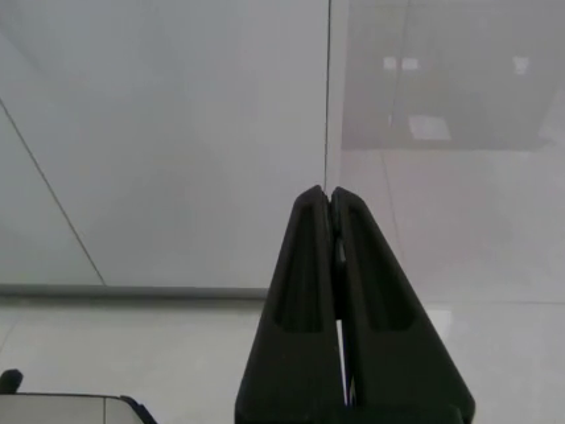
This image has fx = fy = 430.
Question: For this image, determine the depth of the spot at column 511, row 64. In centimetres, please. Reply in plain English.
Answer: 109.6 centimetres or so.

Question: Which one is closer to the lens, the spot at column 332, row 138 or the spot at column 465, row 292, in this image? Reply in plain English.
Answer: Looks like the spot at column 332, row 138.

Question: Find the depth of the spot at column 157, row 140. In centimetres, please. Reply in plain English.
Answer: 56.3 centimetres or so.

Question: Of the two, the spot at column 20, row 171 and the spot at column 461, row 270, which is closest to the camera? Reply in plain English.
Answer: Pretty sure it's the spot at column 20, row 171.

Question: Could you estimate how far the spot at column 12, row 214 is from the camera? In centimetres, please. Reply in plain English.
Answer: About 68.8 centimetres from the camera.

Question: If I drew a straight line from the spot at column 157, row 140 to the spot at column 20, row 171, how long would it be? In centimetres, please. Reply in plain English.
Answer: That's roughly 22.1 centimetres.

